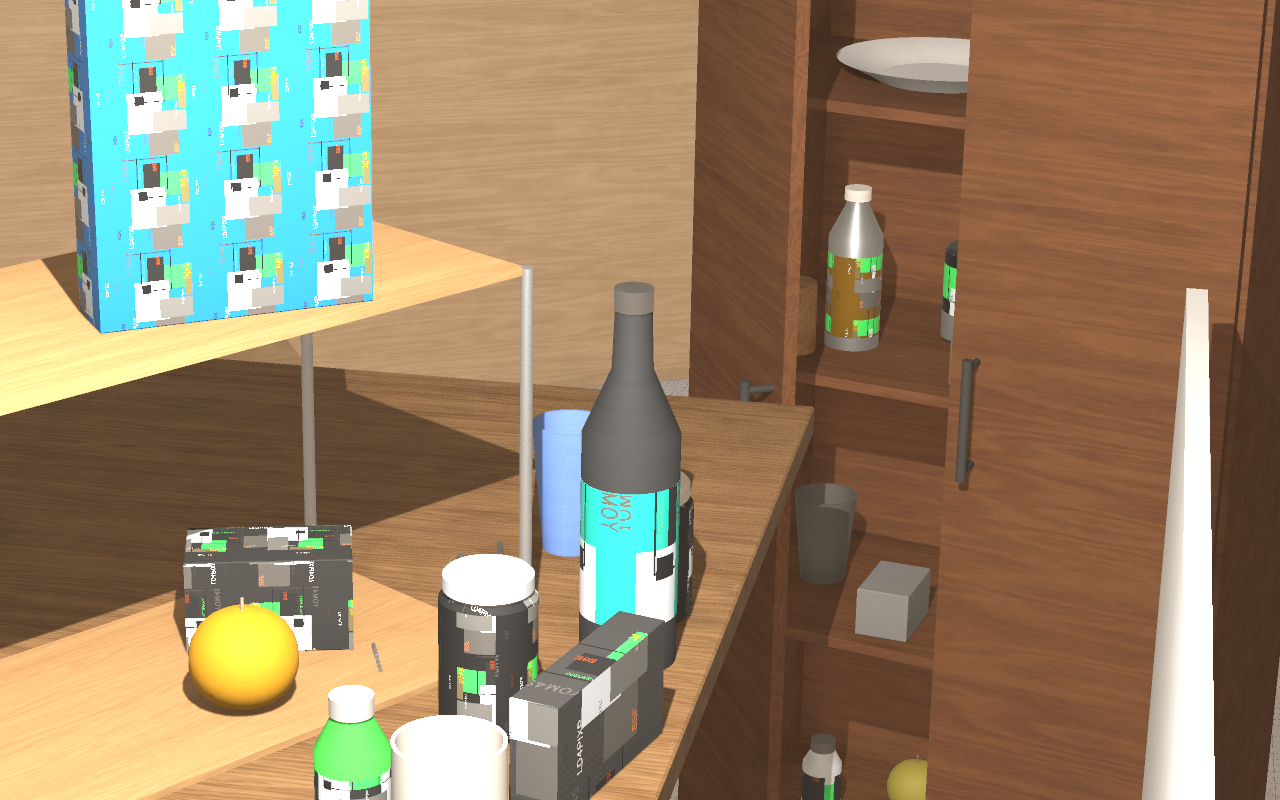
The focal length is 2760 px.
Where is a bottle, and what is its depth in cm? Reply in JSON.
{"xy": [352, 749], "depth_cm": 178.5}
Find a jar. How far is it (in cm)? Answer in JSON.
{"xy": [486, 635], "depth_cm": 197.1}
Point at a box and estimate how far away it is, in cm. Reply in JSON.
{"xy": [275, 578], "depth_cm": 211.9}
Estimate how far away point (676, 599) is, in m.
2.133
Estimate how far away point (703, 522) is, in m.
2.427
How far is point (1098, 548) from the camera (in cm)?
290.9
